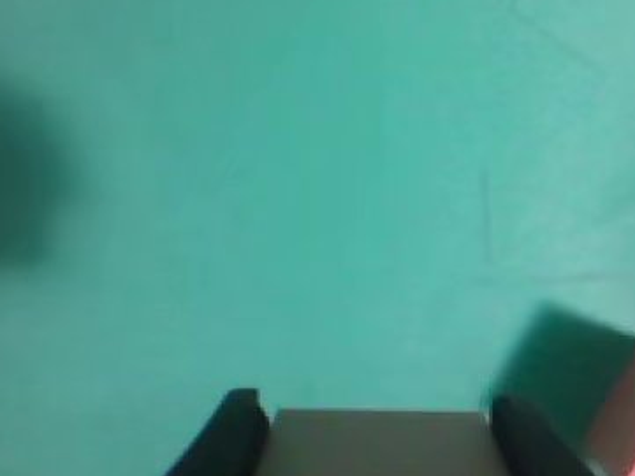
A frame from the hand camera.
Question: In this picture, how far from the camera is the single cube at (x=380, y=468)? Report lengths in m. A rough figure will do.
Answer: Approximately 0.10 m.

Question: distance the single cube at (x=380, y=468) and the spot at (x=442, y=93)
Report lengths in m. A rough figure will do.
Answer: Approximately 0.11 m.

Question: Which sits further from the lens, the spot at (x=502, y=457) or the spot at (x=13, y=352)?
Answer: The spot at (x=13, y=352).

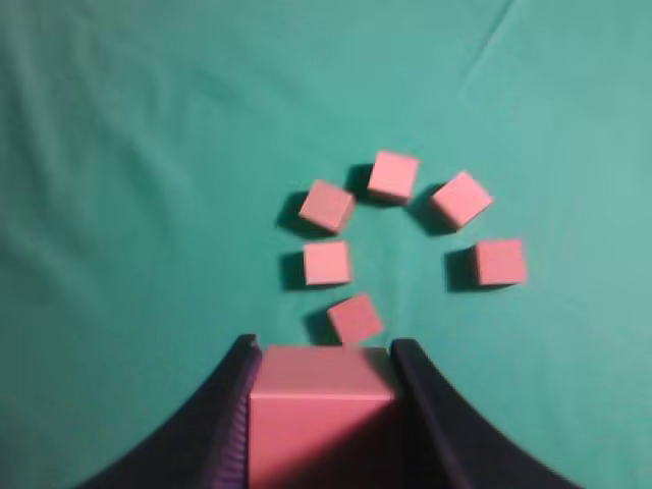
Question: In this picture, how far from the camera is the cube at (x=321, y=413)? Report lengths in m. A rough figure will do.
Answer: Approximately 0.09 m.

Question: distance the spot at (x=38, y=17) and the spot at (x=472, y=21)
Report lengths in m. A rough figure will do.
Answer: Approximately 0.40 m.

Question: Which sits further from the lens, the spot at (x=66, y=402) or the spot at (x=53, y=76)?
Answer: The spot at (x=53, y=76).

